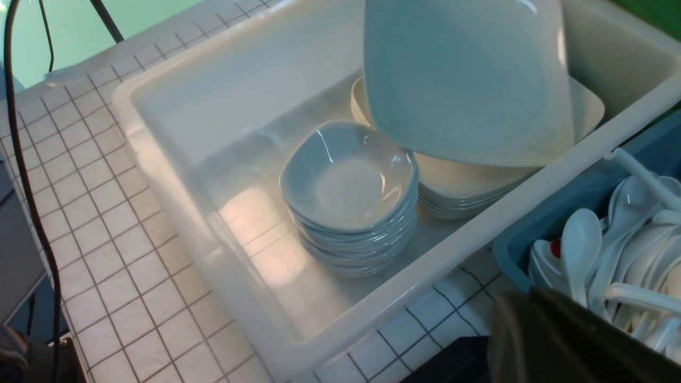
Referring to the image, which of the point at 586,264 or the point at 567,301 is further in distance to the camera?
the point at 586,264

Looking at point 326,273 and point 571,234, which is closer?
point 571,234

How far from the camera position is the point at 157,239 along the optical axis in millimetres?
607

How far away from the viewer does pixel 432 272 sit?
39.4cm

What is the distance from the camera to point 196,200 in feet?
1.533

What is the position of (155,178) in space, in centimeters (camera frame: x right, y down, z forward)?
(-19.5, -2.2, 48.4)

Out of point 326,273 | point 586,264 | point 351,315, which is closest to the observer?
point 351,315

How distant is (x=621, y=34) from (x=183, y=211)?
0.490 meters

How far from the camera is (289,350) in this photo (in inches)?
14.60

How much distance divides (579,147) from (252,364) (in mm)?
388

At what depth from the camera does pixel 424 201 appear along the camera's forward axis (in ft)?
1.752

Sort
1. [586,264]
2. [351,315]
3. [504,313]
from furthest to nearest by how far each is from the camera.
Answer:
[586,264], [351,315], [504,313]

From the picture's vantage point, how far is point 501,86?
51.0 cm

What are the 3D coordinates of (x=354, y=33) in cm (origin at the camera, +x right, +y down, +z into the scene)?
(0.5, -23.4, 67.8)

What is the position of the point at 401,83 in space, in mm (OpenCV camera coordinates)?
(49, -111, 459)

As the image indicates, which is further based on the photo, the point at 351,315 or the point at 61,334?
the point at 61,334

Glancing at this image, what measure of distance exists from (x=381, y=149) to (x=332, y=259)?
0.123m

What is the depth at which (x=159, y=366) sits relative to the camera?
1.706 feet

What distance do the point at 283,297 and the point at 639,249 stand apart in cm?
36.8

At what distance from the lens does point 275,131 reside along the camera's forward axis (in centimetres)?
67.8

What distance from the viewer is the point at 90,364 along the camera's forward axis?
52.9cm

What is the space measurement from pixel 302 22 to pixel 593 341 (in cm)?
60.1

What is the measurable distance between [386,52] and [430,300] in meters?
0.262
